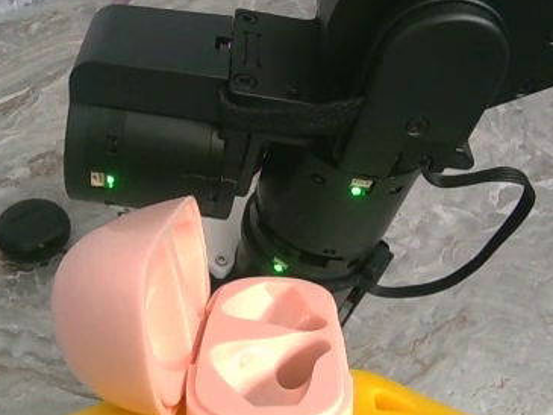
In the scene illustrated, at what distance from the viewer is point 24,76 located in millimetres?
530

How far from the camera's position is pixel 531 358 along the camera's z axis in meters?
0.404

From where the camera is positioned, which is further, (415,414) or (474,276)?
(474,276)

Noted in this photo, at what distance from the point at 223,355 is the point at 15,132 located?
46.0cm

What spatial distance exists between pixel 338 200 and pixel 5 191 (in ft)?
1.048

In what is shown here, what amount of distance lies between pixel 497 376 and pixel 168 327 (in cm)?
36.7

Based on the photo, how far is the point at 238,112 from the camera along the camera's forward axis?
18.3 centimetres

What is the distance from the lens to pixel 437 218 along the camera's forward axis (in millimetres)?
482

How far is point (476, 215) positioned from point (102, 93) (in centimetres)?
37.6

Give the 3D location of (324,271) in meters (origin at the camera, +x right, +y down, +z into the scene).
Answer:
(0.019, 0.026, 0.243)

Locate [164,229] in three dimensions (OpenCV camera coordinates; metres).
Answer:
(-0.014, 0.003, 0.076)

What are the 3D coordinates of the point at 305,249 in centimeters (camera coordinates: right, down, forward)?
(1.1, 1.6, 23.2)

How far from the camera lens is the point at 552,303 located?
438 mm

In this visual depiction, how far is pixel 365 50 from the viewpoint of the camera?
6.22 inches

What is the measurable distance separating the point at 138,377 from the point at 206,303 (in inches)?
1.02

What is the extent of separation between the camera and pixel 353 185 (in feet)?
0.656

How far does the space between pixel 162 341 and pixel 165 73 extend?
0.127 metres

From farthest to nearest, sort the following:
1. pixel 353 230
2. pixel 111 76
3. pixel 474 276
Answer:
pixel 474 276, pixel 353 230, pixel 111 76

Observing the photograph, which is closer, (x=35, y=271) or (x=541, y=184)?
(x=35, y=271)

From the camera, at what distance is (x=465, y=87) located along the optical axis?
0.155 meters

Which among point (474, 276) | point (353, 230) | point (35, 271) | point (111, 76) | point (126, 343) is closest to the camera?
point (126, 343)

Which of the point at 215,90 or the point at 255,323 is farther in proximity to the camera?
the point at 215,90

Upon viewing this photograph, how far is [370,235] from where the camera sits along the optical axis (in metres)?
0.228
